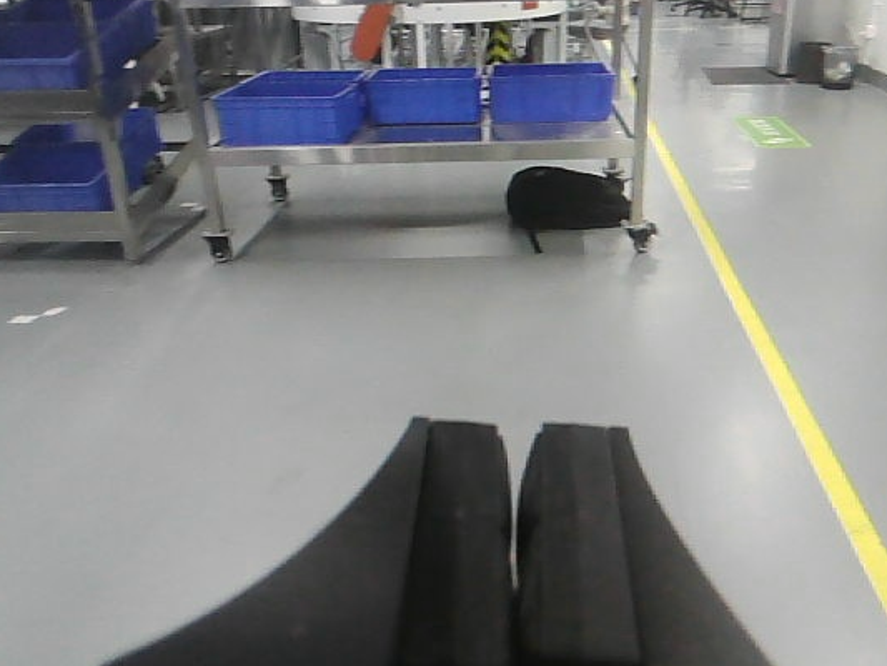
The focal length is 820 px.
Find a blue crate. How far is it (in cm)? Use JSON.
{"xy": [282, 109], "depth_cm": 265.1}
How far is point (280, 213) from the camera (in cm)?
319.4
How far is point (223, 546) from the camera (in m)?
1.48
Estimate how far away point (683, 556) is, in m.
0.09
